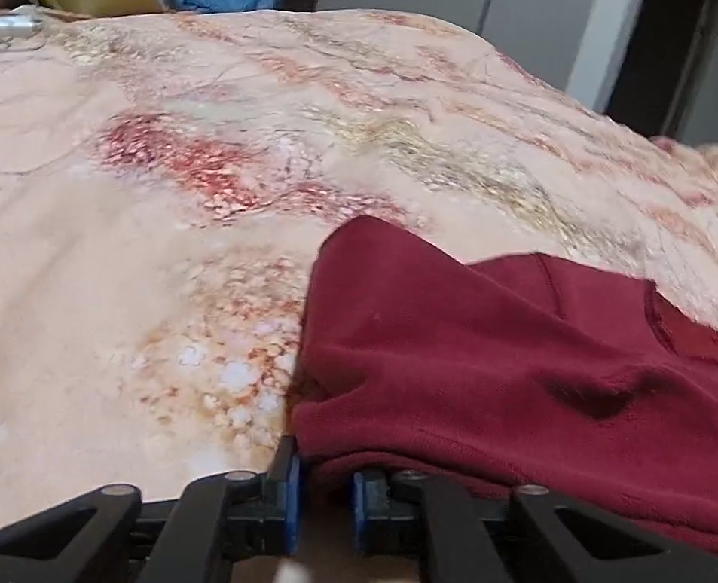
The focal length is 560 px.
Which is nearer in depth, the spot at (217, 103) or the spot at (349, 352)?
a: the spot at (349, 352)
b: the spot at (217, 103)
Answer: a
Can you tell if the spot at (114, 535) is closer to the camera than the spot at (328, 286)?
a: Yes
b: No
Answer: a
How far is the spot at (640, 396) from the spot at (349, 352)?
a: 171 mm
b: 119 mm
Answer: b
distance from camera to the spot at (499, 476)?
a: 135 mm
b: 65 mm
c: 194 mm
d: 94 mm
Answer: a
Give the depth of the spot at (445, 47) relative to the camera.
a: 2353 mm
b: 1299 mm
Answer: b
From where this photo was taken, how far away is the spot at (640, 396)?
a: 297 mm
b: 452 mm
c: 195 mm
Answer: c
